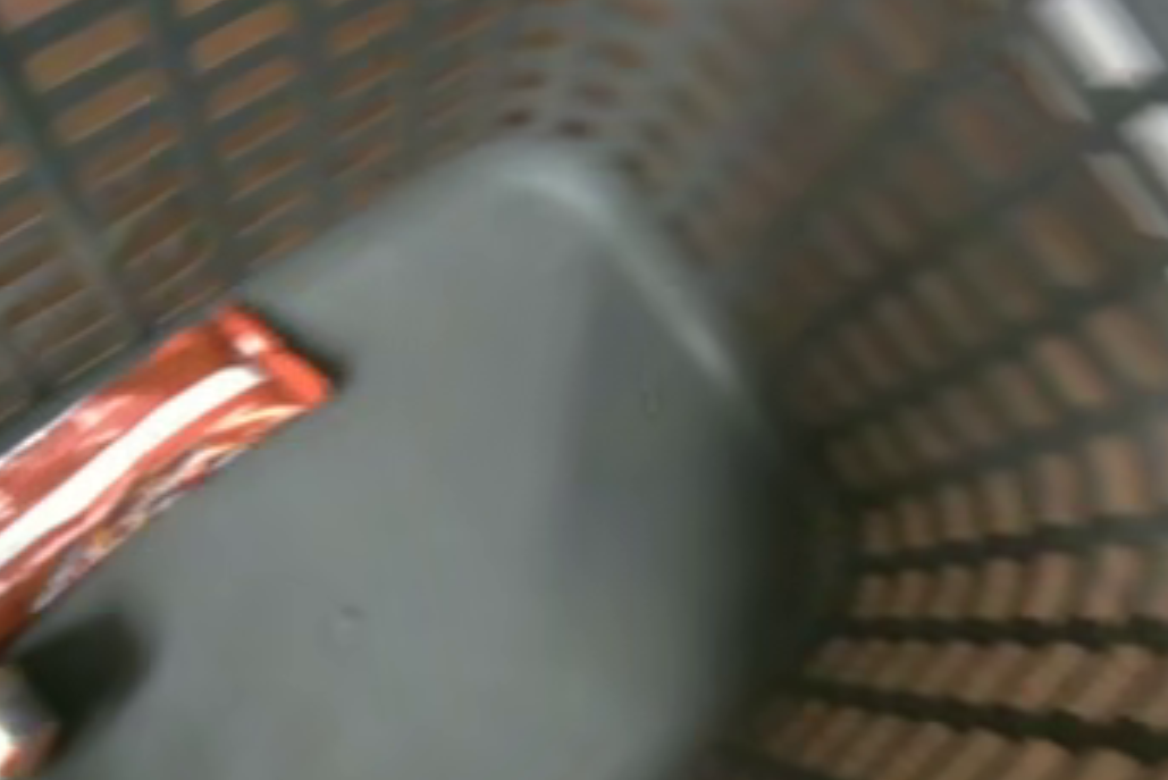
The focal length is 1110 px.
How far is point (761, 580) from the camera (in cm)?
41.9
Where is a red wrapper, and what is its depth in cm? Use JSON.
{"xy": [22, 529], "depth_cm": 33.4}
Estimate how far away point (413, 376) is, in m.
0.40
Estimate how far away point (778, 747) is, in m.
0.36
